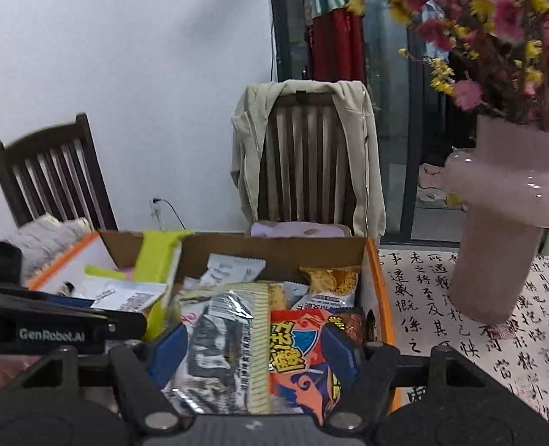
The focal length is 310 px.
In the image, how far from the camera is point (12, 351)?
94 mm

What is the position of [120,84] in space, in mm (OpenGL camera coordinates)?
(-636, 608, -1130)

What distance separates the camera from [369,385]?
2.63 inches

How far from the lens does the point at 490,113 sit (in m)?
0.219

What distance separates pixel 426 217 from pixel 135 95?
206.6cm

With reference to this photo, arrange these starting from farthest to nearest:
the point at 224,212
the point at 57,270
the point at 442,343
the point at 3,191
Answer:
the point at 224,212 → the point at 3,191 → the point at 57,270 → the point at 442,343

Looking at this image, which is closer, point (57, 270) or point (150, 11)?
point (57, 270)

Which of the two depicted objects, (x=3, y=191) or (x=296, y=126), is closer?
(x=3, y=191)

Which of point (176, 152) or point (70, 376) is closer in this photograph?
point (70, 376)

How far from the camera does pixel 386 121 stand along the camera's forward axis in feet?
5.842

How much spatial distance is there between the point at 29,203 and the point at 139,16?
3.530 ft

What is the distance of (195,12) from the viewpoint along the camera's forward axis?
1.353 m

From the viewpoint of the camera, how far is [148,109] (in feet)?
4.425

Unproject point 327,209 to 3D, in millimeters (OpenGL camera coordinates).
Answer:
(194, 51, -1141)

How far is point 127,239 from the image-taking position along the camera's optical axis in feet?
1.133

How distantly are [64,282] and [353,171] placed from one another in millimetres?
946

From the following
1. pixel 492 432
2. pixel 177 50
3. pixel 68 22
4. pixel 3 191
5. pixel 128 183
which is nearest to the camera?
pixel 492 432

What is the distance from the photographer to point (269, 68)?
4.967 ft

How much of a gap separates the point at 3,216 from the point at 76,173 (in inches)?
12.23

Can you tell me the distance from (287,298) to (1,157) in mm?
823

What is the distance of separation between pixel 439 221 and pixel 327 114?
1550mm

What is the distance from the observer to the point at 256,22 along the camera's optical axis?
1.411 metres

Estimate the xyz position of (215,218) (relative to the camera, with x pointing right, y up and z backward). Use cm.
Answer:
(-34.4, 2.9, -180.7)
